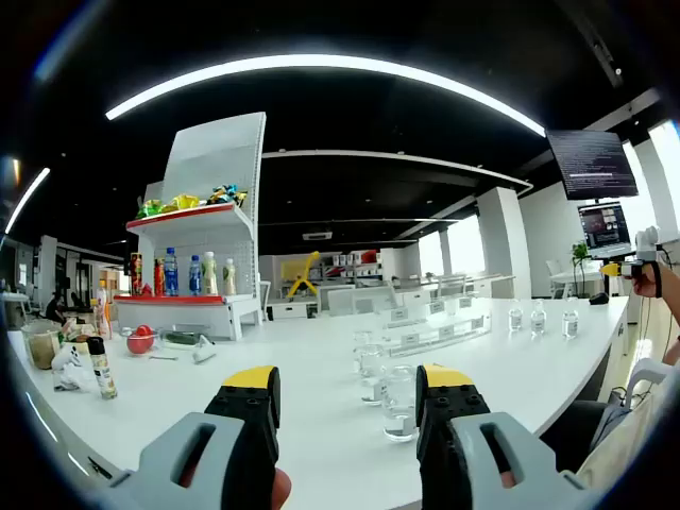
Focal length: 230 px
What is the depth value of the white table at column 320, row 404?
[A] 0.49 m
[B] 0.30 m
[B] 0.30 m
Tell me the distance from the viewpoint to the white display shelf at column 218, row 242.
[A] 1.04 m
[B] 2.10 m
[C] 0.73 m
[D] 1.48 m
[A] 1.04 m
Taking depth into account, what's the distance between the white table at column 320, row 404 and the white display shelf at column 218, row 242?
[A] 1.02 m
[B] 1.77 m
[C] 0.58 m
[A] 1.02 m
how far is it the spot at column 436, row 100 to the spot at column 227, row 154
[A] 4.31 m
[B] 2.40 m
[B] 2.40 m
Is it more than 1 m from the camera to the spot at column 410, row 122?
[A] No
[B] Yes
[B] Yes
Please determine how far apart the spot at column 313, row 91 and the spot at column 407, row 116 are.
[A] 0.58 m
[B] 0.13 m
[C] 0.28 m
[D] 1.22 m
[D] 1.22 m
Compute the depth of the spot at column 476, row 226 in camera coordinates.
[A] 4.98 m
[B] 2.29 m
[A] 4.98 m
